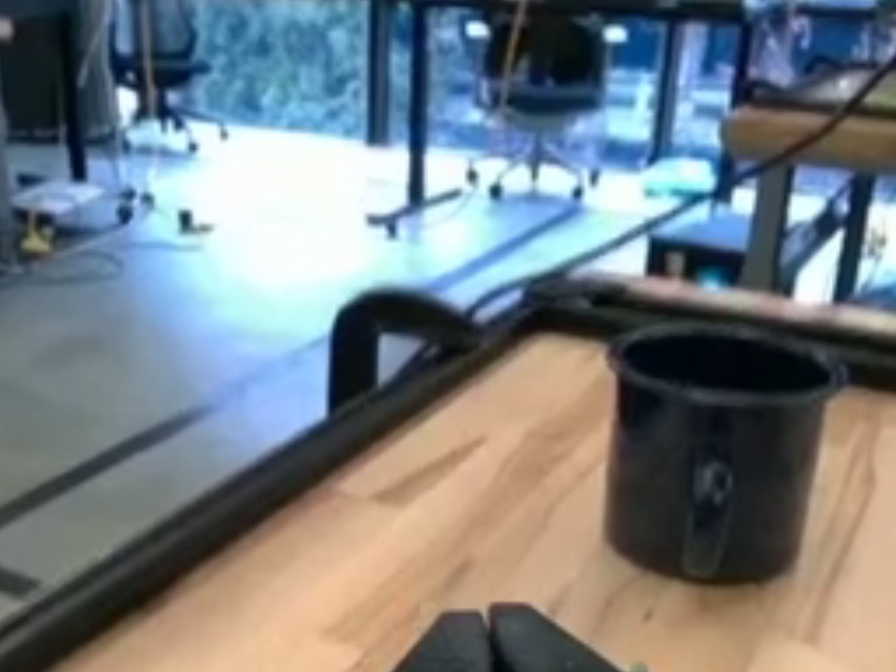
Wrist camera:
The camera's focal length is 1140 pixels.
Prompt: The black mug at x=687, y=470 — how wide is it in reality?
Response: About 86 millimetres.

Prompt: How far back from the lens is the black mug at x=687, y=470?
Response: About 479 millimetres.

